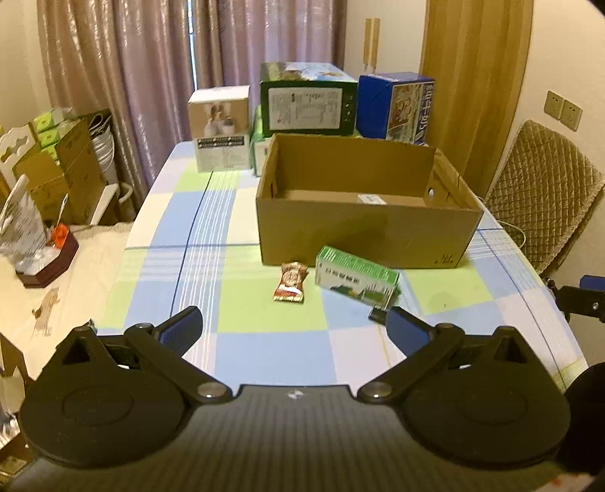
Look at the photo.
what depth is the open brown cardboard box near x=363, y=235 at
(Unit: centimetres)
Looks like 39 cm.

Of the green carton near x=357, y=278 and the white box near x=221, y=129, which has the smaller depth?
The green carton, I think.

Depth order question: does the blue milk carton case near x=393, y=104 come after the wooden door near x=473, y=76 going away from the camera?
no

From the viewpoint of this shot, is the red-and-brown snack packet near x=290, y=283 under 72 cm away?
yes

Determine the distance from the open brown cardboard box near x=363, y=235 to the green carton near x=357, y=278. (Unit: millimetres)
It's about 64 mm.

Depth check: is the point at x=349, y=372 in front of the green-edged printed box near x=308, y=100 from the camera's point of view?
yes

